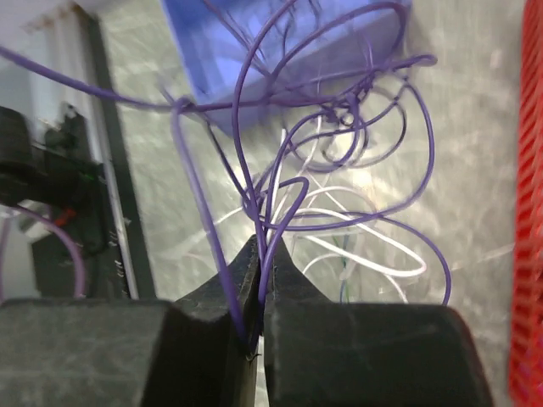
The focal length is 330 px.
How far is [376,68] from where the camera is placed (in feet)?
1.221

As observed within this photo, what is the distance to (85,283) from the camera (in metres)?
0.406

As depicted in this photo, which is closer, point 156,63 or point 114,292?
point 114,292

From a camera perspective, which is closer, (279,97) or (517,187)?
(517,187)

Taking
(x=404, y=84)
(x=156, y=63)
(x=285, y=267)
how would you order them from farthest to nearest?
(x=156, y=63)
(x=404, y=84)
(x=285, y=267)

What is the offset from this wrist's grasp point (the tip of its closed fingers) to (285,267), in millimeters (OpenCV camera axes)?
(8, 2, -47)

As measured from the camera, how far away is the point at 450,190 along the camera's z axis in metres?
0.326

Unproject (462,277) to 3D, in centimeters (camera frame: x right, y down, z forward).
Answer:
(17.2, 7.1, 30.8)

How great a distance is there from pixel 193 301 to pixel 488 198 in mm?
327

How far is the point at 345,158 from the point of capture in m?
0.359

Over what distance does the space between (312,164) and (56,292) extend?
35.5cm

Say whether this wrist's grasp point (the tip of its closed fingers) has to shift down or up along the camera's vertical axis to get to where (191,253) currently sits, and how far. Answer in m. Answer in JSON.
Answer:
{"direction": "down", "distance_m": 0.041}

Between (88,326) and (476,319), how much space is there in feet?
1.131

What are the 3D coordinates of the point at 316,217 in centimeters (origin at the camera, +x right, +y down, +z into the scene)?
(4.1, 1.7, 35.5)

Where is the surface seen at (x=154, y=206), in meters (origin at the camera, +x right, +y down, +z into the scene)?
(-0.151, 0.006, 0.409)

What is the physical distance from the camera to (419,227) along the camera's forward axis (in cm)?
32.7

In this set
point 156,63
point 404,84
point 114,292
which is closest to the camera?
point 404,84

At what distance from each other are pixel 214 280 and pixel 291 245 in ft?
0.868

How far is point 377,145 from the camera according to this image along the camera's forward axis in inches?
13.93

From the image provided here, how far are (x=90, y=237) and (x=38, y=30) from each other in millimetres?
367

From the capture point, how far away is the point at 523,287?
26.3 centimetres

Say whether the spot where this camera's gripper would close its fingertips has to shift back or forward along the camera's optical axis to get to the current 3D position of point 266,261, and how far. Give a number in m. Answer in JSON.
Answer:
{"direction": "back", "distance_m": 0.042}

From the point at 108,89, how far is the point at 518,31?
508mm

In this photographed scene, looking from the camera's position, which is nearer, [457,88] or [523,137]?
[523,137]

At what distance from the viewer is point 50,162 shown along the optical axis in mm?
381

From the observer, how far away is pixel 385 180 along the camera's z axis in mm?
344

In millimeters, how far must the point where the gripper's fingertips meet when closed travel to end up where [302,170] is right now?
227
